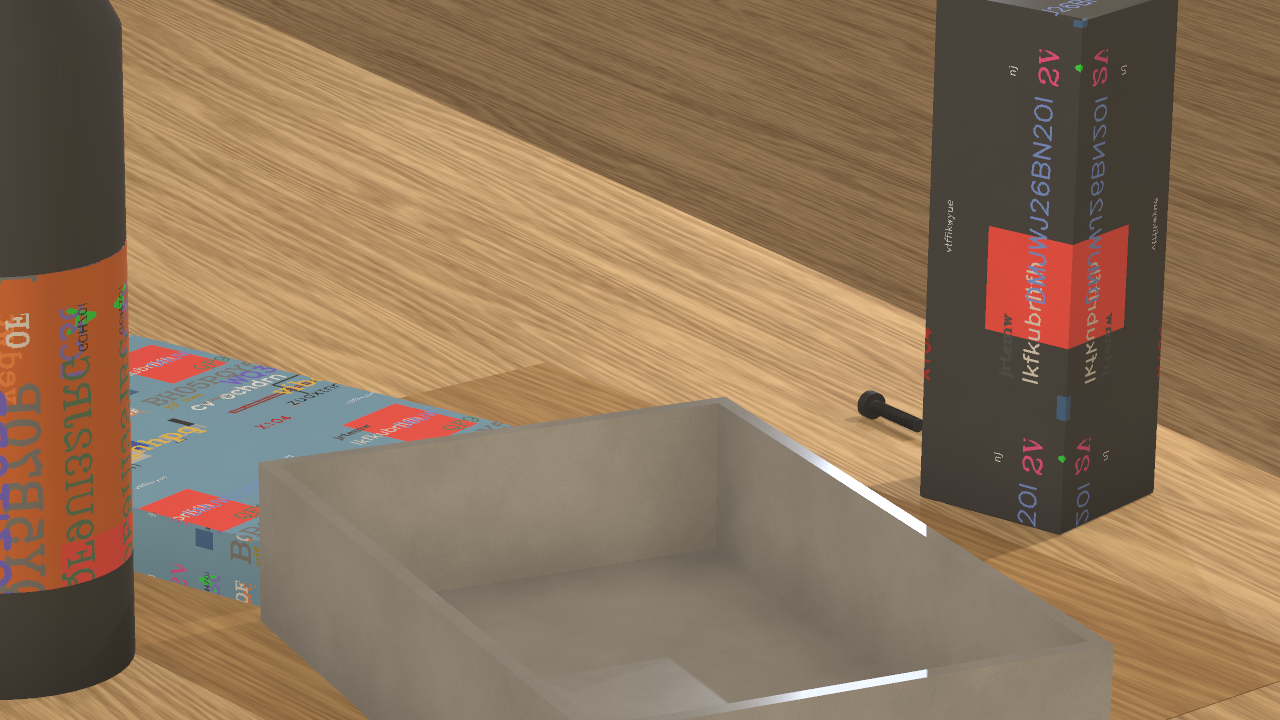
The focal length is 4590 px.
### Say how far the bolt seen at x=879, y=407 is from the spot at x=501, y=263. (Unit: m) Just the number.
0.28

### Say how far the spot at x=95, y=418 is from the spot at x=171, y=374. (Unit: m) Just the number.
0.29

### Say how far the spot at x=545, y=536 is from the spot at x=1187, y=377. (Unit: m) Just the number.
2.26

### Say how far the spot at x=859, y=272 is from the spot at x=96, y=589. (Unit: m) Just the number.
2.63

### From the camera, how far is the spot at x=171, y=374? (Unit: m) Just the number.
1.88

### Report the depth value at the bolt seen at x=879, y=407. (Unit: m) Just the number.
1.91

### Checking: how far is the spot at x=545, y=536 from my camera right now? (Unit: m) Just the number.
1.72

